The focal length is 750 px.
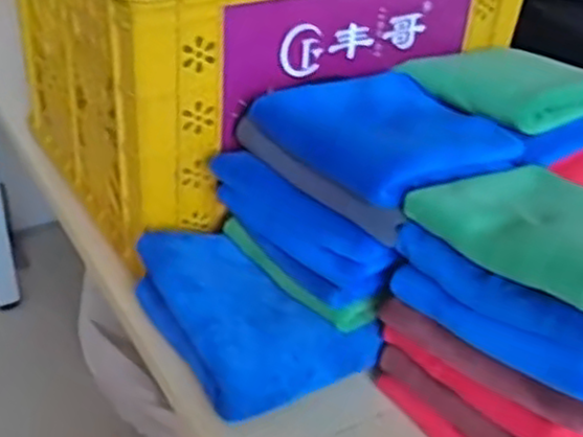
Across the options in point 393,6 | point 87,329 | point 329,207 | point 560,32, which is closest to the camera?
point 329,207

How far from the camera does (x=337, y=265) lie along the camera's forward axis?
594mm

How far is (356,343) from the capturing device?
62.8 centimetres

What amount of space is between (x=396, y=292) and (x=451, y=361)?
65mm

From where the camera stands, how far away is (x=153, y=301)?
667 mm

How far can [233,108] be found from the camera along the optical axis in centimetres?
67.0

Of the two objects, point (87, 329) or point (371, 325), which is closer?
point (371, 325)

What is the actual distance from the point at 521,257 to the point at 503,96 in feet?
0.80

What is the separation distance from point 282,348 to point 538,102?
30.1 centimetres

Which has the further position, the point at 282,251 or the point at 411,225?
the point at 282,251

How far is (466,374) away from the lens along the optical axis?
55.2 centimetres

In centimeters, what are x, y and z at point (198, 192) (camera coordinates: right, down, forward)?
(-8.8, -2.4, 70.4)

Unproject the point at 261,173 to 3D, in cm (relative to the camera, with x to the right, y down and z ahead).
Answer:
(-2.6, -3.9, 64.2)

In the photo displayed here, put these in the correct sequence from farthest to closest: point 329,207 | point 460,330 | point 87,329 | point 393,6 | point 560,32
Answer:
point 87,329, point 560,32, point 393,6, point 329,207, point 460,330

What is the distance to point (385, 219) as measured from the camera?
1.855 ft

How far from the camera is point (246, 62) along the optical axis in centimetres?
65.2

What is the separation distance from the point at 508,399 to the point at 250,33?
0.36 m

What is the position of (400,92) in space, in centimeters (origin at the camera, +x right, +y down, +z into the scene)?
(9.6, -11.1, 66.4)

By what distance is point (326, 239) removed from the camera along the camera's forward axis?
23.72 inches

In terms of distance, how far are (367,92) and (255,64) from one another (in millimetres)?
102

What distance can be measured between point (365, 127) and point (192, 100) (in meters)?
0.15

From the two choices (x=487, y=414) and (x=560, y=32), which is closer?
(x=487, y=414)

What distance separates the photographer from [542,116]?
0.65 metres
